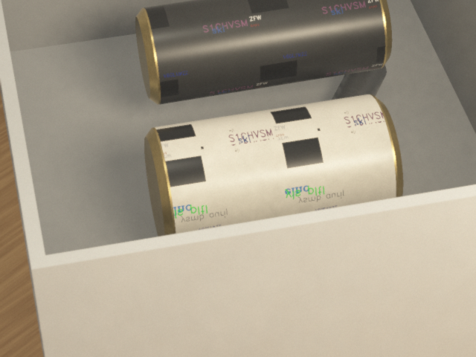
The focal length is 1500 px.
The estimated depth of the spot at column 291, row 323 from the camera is 520 millimeters.
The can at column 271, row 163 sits 732 millimeters from the camera.
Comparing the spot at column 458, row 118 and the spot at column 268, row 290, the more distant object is the spot at column 458, row 118.
